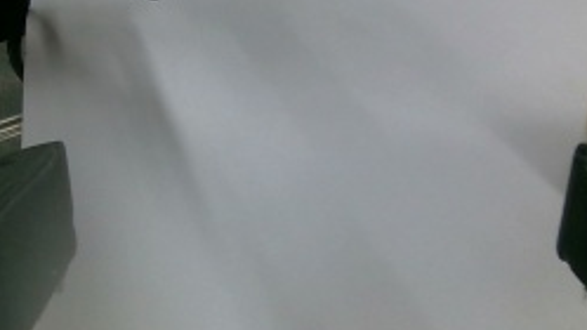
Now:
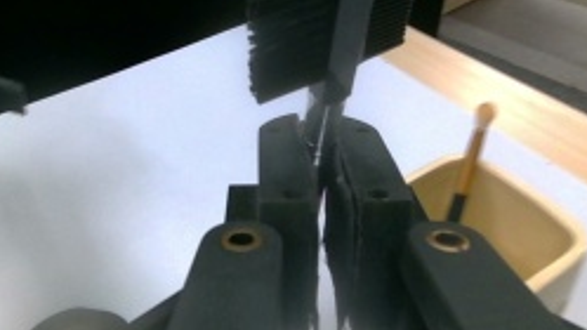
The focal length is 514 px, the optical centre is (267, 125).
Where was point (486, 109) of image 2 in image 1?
out of view
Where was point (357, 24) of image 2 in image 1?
moved
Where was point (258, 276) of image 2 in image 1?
on the gripper
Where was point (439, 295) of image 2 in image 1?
on the gripper
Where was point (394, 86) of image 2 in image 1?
out of view
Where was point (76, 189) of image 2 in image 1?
out of view
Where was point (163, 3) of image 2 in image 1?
out of view
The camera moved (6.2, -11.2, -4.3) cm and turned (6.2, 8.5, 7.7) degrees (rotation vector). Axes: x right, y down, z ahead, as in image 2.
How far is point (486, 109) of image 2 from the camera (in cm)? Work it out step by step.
Same point in image 1: out of view, so can't triangulate
Depth by eye ~ 25.9 cm
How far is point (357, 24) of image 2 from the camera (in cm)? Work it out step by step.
Same point in image 1: it moved, so can't triangulate
Depth by eye ~ 8.3 cm
